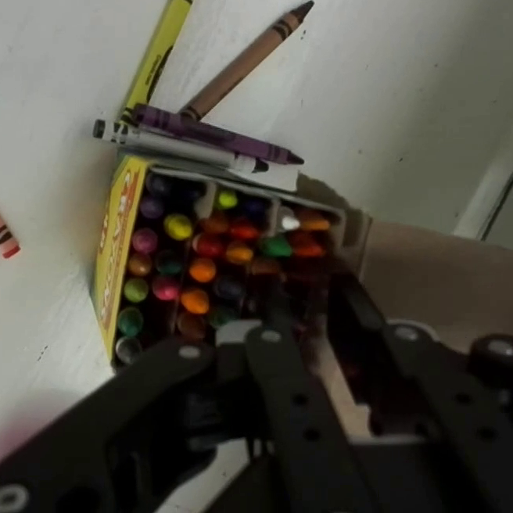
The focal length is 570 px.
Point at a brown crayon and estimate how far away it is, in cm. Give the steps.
Position in the image: (274, 37)
Edges: (188, 116), (311, 1)
Size in pixels = √((311 - 188)² + (116 - 1)²) = 168 px
Physical size ≈ 8.1 cm
Depth = focal length × physical size / size in pixels = 570 × 8.1 / 168 = 27.5 cm
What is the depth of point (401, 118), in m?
0.303
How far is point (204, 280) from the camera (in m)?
0.182
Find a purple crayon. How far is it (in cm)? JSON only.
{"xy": [159, 120], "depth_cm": 25.2}
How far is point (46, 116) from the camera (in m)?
0.253
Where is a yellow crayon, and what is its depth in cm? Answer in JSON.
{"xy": [176, 11], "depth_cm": 25.3}
